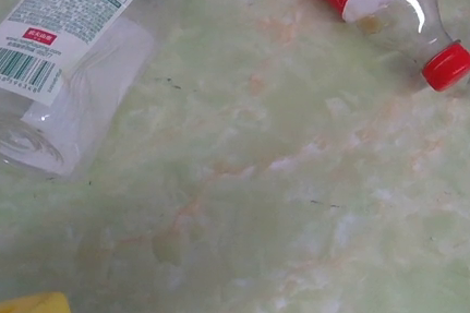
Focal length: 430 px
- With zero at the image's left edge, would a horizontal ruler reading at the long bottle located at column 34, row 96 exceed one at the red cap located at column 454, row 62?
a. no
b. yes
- a
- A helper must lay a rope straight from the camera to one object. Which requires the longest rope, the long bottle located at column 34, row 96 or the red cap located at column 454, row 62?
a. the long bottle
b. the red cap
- b
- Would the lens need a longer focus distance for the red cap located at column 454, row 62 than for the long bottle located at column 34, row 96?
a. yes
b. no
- a
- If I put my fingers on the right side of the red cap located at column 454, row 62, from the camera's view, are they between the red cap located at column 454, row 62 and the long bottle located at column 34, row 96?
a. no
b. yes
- a
